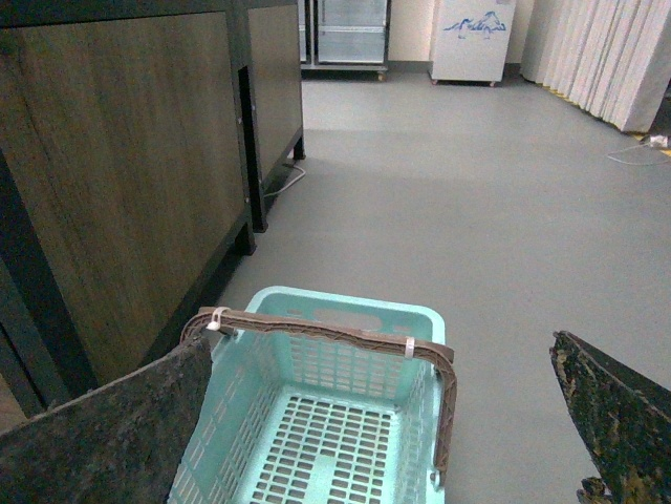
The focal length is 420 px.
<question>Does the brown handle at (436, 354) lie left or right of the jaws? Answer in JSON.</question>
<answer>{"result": "right"}</answer>
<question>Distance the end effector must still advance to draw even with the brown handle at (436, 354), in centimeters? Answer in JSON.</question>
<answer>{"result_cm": 21.1}</answer>
